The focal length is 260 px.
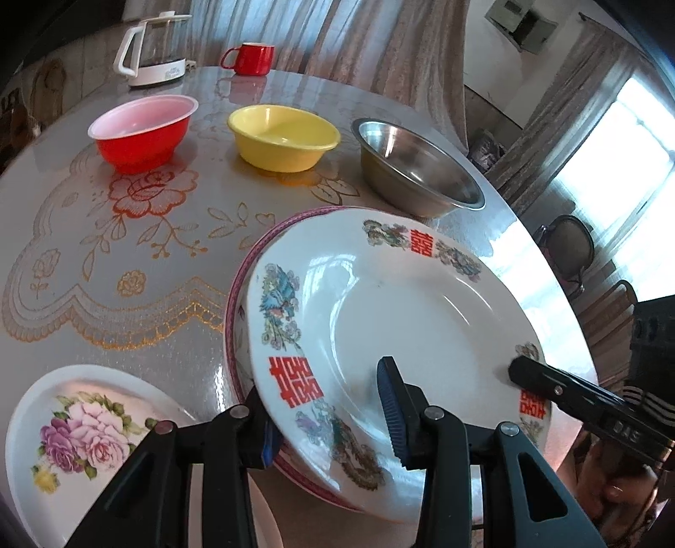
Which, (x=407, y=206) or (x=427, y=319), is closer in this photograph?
(x=427, y=319)

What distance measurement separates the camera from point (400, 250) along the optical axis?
17.4 cm

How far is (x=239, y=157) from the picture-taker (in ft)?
0.742

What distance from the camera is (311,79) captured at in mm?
511

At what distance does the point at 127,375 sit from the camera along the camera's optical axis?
0.280 ft

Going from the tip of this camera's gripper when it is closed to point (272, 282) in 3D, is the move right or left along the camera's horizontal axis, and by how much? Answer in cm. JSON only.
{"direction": "left", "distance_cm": 2.8}

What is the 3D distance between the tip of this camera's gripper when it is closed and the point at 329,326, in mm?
19

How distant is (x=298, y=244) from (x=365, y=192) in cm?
16.0

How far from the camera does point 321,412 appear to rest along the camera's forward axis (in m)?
0.089

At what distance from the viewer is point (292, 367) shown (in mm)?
95

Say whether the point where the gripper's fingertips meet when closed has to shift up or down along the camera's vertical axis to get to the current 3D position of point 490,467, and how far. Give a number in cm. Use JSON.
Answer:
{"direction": "down", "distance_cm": 1.7}

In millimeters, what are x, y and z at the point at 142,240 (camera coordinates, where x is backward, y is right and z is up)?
(-145, -139, 40)

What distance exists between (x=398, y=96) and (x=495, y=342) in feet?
5.760

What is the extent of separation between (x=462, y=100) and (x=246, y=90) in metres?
1.772

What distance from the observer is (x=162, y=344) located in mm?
120

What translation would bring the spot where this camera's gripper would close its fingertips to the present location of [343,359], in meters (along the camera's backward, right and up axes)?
(-0.001, 0.004, 0.001)

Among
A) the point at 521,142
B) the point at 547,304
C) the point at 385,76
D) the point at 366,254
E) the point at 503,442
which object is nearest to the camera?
the point at 503,442

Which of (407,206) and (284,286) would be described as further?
(407,206)

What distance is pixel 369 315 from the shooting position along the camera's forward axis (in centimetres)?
15.3

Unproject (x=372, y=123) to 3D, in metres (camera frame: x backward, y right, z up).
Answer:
(-0.261, 0.044, 0.207)

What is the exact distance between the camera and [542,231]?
1.374 meters

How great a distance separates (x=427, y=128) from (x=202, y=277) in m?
0.680

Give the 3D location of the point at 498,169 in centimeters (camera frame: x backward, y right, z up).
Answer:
(-182.7, 148.4, 115.1)

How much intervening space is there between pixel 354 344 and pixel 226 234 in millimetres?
119

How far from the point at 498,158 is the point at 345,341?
8.739 feet

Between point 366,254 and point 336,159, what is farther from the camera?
point 336,159

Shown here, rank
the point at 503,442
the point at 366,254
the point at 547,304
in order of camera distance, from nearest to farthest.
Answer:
the point at 503,442 → the point at 366,254 → the point at 547,304
